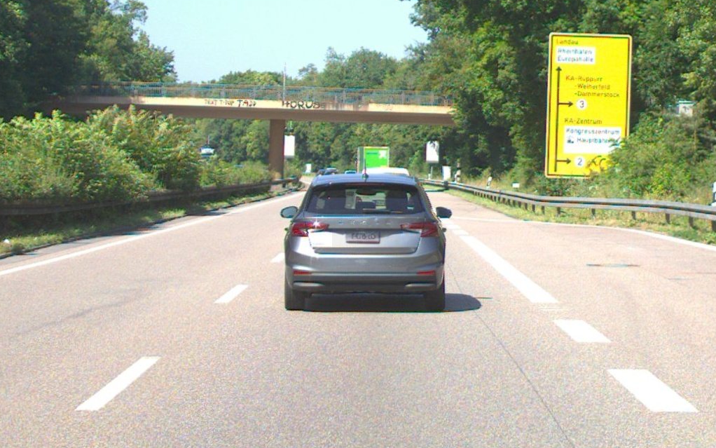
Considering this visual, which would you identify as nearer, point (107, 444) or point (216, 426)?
point (107, 444)

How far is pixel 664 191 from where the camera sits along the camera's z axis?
7153 centimetres

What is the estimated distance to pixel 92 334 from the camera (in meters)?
21.8

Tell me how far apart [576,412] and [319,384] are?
8.01 ft

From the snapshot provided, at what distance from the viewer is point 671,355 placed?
19.4m

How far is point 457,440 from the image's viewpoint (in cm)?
1356

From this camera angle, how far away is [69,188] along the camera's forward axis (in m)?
49.0

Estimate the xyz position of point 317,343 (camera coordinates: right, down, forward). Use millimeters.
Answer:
(-351, 1029, 20805)

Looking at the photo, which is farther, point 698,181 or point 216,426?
point 698,181

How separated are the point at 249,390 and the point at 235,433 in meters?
2.59

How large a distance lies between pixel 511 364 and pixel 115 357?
3.13 meters

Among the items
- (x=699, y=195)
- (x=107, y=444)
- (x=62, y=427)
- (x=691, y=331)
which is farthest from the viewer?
(x=699, y=195)

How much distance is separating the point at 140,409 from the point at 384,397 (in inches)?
69.5

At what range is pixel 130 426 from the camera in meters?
14.2

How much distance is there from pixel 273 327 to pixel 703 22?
58.5m

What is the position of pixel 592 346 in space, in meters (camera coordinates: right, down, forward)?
(2.01, 1.04, 20.58)

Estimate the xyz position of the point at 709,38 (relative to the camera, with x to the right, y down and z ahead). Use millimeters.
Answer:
(11661, -6122, 79362)

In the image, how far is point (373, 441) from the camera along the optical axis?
13417 mm

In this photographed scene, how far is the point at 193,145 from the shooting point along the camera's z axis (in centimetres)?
7672

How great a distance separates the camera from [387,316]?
24448 mm

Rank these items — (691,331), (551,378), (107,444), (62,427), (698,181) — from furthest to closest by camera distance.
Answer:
1. (698,181)
2. (691,331)
3. (551,378)
4. (62,427)
5. (107,444)

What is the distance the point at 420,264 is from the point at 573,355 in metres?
4.57

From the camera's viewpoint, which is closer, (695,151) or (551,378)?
(551,378)
